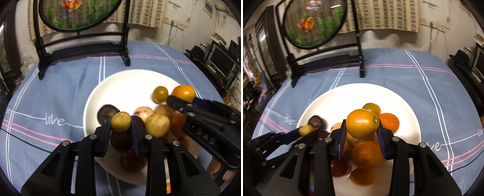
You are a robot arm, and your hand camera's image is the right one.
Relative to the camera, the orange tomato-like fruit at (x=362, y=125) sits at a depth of 9 centimetres.
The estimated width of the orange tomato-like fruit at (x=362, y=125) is 4 centimetres.
